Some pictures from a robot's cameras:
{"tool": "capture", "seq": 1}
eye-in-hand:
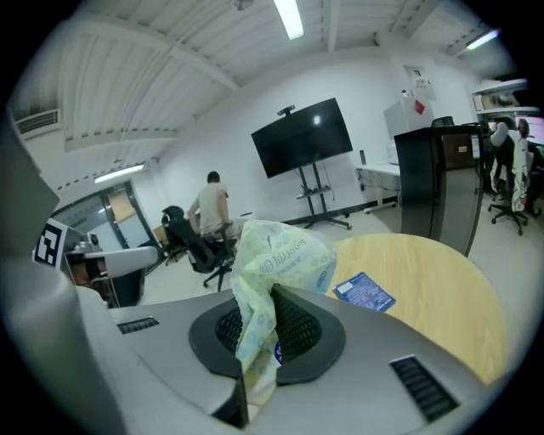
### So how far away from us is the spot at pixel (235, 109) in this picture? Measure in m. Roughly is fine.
3.2

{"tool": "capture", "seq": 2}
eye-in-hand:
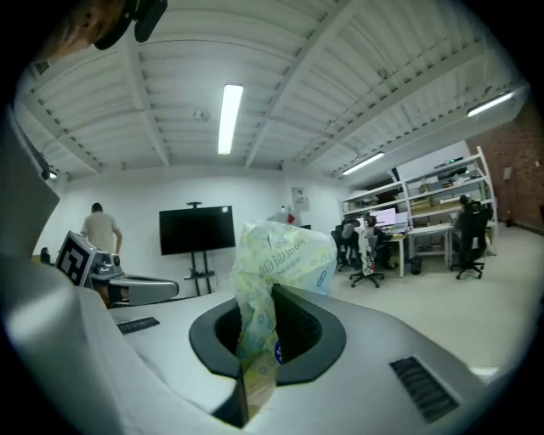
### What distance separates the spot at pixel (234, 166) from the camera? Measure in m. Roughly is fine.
4.8

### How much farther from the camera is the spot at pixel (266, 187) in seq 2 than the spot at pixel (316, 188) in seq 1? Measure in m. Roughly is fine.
2.3

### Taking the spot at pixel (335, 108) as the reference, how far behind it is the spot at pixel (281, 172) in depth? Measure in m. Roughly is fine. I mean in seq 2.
2.9

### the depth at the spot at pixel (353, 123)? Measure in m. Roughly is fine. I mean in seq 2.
3.1

